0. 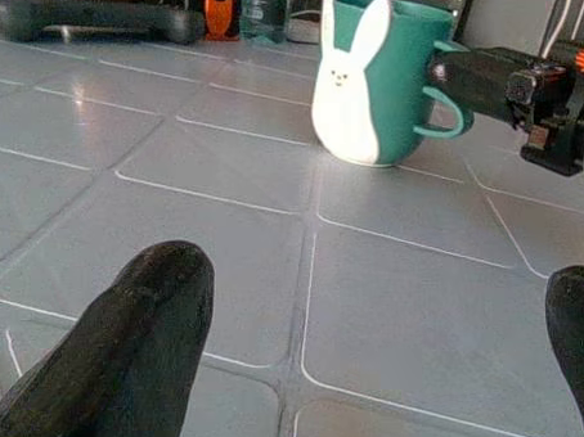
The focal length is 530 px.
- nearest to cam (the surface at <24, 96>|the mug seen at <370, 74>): mug seen at <370, 74>
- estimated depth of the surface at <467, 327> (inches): 7.7
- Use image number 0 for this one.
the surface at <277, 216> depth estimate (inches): 10.2
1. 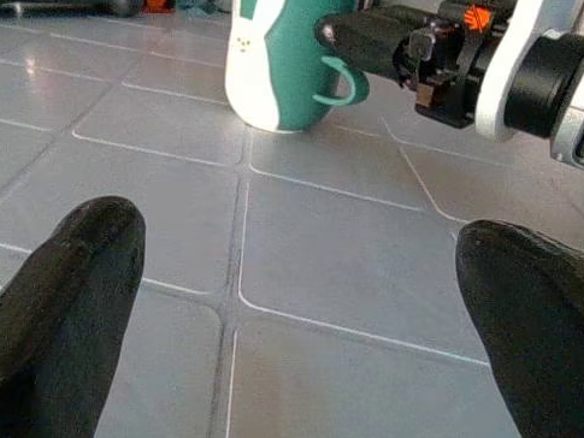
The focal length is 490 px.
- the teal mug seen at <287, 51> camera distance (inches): 11.7
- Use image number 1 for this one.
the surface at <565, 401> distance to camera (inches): 2.9
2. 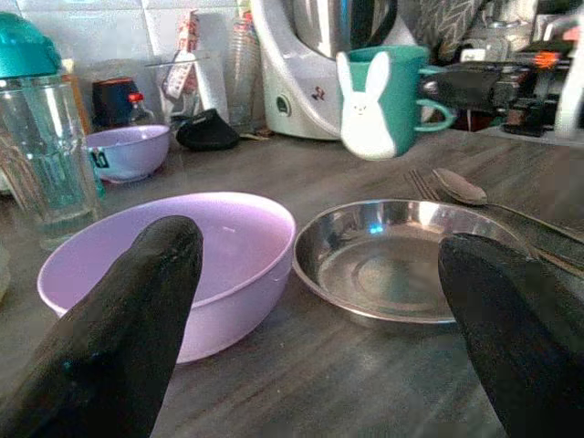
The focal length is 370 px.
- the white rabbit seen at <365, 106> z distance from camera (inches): 11.5
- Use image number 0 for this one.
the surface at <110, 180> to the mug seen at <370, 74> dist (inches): 6.0
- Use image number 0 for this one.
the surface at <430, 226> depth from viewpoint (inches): 10.7
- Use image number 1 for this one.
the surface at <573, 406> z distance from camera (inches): 2.8
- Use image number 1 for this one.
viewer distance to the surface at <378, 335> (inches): 7.2
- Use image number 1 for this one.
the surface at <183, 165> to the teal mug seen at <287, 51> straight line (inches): 3.9
